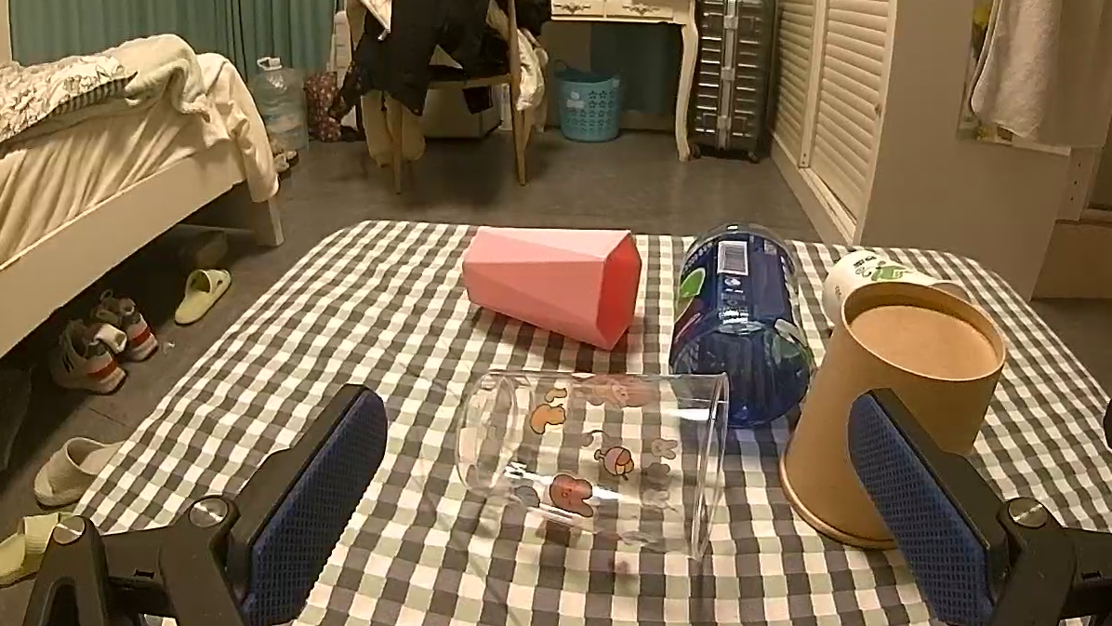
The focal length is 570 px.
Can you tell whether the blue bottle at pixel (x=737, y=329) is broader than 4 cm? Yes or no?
Yes.

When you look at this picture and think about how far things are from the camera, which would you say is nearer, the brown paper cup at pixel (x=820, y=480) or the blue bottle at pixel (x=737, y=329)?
The brown paper cup.

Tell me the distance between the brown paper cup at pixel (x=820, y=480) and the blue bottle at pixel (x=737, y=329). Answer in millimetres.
77 mm.

